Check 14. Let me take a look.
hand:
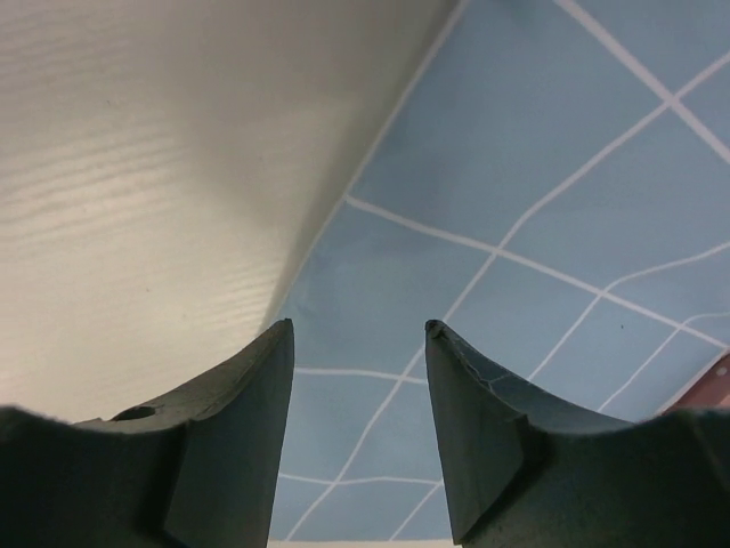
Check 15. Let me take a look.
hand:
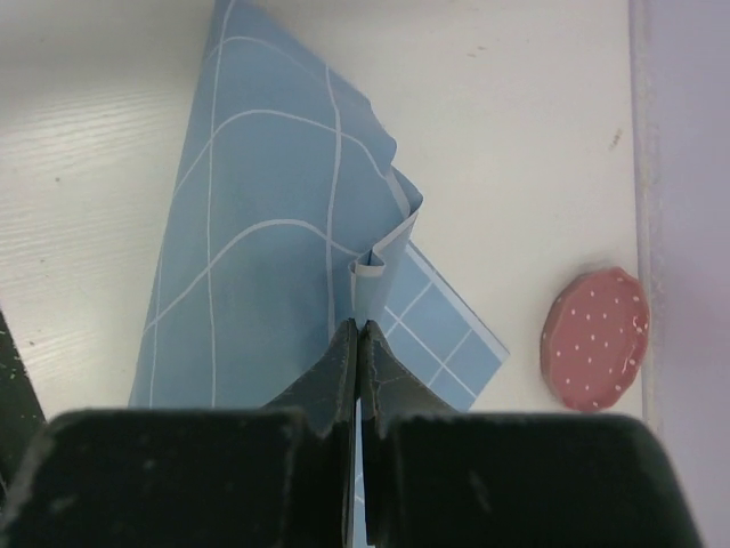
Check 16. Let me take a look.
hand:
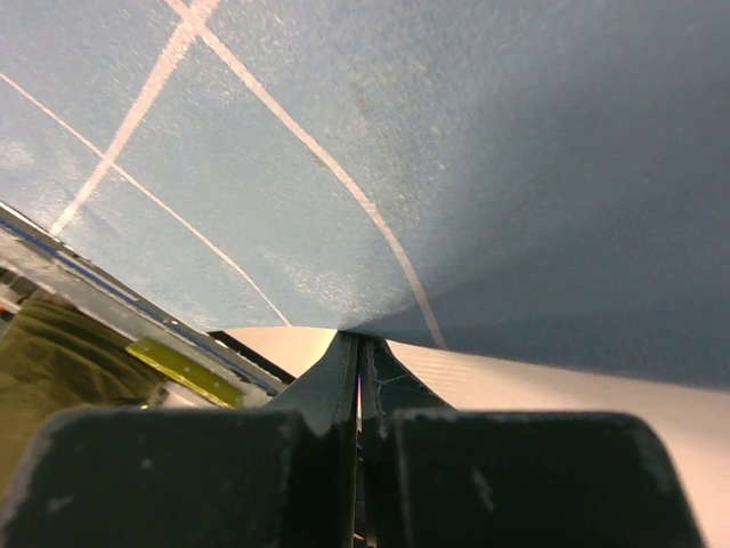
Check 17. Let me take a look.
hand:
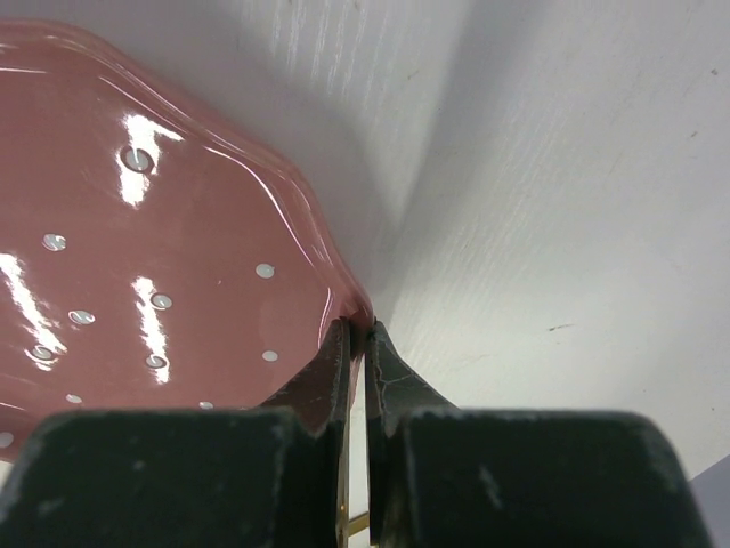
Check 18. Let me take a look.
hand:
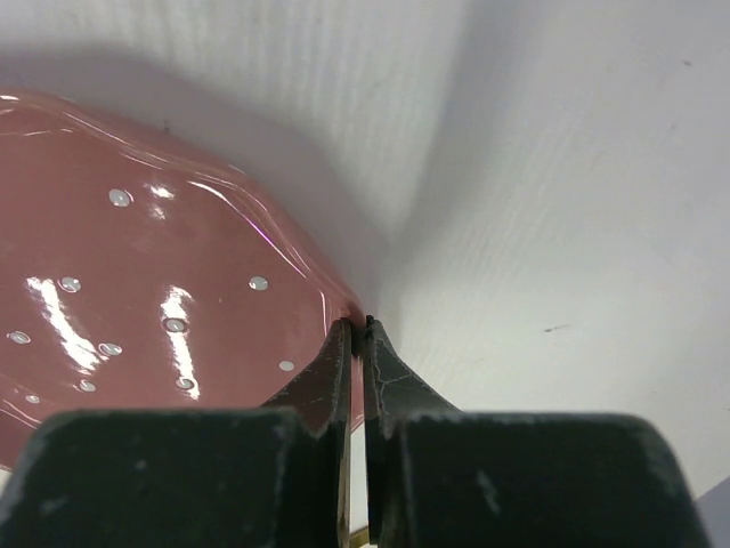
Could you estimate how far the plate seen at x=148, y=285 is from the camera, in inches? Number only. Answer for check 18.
5.9
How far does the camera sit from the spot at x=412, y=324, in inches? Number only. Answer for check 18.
6.8
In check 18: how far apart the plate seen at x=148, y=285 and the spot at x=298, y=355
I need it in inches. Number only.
2.3
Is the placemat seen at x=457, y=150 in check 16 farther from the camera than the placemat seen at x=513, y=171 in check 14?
no
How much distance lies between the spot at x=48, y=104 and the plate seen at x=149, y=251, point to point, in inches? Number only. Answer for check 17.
1.9
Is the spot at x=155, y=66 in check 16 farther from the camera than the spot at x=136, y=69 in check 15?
no
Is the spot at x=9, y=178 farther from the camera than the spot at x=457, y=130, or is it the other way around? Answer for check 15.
spot at x=457, y=130
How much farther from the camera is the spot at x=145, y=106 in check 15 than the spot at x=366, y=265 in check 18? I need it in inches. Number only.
6.9
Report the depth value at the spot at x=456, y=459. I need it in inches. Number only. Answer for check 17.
1.2
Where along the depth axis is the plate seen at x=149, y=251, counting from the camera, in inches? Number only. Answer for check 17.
5.6
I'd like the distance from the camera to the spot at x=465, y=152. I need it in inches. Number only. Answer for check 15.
18.3
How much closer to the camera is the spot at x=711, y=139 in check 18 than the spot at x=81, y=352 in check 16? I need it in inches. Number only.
34.3
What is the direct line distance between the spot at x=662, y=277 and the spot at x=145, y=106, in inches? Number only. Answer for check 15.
25.4
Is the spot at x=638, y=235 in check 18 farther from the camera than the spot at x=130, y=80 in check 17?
yes
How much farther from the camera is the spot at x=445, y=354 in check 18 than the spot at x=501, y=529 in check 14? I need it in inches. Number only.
4.2
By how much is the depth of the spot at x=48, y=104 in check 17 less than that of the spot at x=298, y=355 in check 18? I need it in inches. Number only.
2.1
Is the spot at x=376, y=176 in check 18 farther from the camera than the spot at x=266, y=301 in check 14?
no
